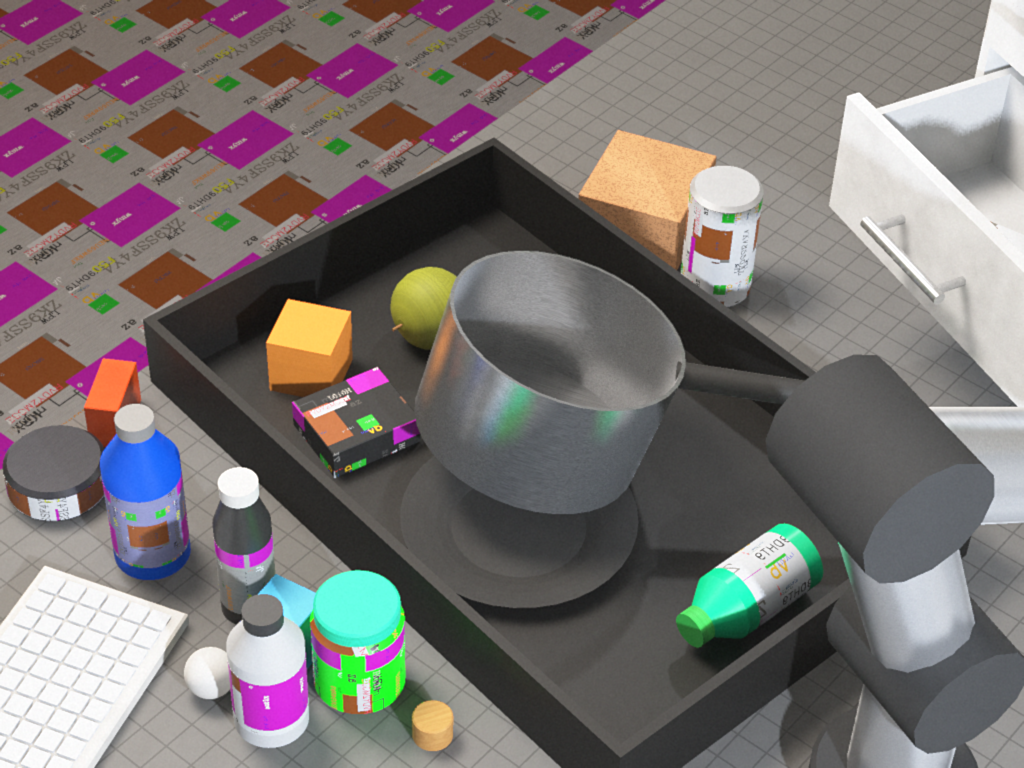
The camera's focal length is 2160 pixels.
<question>Who is nearer to the camera, the bottle at [267, 674] or the box at [646, 191]?</question>
<answer>bottle</answer>
<question>Let me know whether the spot at pixel [100, 607] is farther from the camera than 4 meters.</question>
<answer>no</answer>
<question>How much deeper does the spot at pixel [260, 245] sit in the image than the spot at pixel [817, 376] (m)?</question>
<answer>1.66</answer>
<question>Need depth of the cylinder at [432, 725] from the camera. Use m.</question>
<answer>1.62</answer>
<question>Please compute the straight-line distance between the bottle at [267, 674] and the cylinder at [432, 725]. Use m.</question>
<answer>0.14</answer>
<question>How far does the spot at pixel [227, 544] lie from the point of view of this shot (m)?</question>
<answer>1.65</answer>
